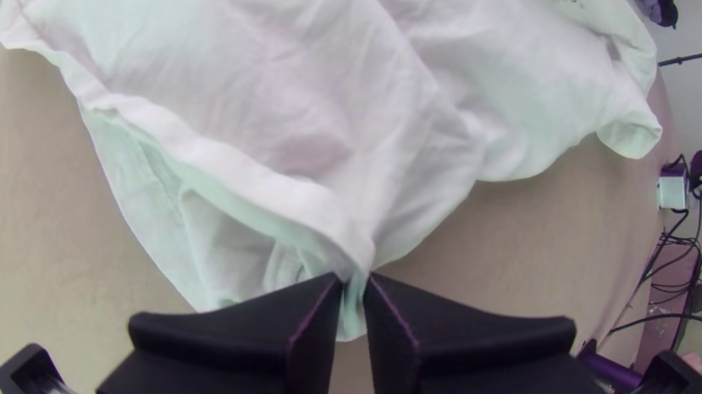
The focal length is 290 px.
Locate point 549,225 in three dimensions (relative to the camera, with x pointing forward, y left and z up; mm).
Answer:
(189, -155, -21)

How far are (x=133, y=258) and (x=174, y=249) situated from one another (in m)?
0.03

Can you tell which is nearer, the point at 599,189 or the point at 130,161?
the point at 130,161

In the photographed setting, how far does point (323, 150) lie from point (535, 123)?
5.87 inches

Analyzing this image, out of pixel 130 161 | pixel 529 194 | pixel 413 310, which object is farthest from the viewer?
pixel 529 194

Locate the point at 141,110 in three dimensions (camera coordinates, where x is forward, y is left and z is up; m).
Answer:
(0.113, 0.103, 0.044)

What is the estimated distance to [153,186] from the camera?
4.85 inches

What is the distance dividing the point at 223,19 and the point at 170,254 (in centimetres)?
12.9

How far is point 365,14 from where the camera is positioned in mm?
145

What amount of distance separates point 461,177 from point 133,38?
8.17 inches

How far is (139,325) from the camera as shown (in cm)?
3.6

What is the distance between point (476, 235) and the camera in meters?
0.17

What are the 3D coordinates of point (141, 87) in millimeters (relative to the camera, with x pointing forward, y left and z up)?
(120, 113, 60)

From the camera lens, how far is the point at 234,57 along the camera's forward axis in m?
0.13

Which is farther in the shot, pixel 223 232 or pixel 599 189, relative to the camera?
pixel 599 189

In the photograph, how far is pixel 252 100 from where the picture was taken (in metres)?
0.13

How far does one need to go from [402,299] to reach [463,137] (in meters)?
0.11

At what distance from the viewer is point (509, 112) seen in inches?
6.63

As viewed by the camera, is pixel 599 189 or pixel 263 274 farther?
pixel 599 189

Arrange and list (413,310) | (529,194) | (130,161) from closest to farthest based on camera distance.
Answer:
(413,310)
(130,161)
(529,194)

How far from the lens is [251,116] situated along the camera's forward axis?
135 millimetres

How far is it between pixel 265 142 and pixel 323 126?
3.0cm

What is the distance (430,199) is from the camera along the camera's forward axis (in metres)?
0.14
